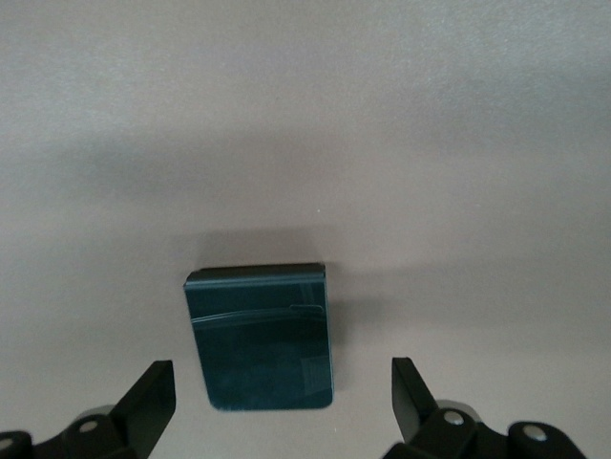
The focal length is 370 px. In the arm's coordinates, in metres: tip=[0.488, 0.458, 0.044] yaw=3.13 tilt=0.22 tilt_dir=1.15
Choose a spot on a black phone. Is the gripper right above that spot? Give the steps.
Black phone: at (261, 330)
Going straight down, the gripper lands at: (289, 336)
Gap right in the picture ≈ -0.014 m
Gap up in the picture ≈ 0.004 m
Picture right, in the arm's axes = (cos(yaw), sin(yaw)) = (cos(3.13), sin(3.13)) = (-1.000, 0.012)
Picture up, in the arm's axes = (-sin(yaw), cos(yaw)) = (-0.012, -1.000)
Move = gap right * picture right + gap up * picture up = -0.014 * (-1.000, 0.012) + 0.004 * (-0.012, -1.000) = (0.014, -0.004) m
New position = tip + move = (0.488, 0.458) + (0.014, -0.004) = (0.502, 0.454) m
Length of the move = sqrt(0.014^2 + (-0.004)^2) = 0.015 m
Lined up (within 0.02 m)? 0.015 < 0.02, so yes
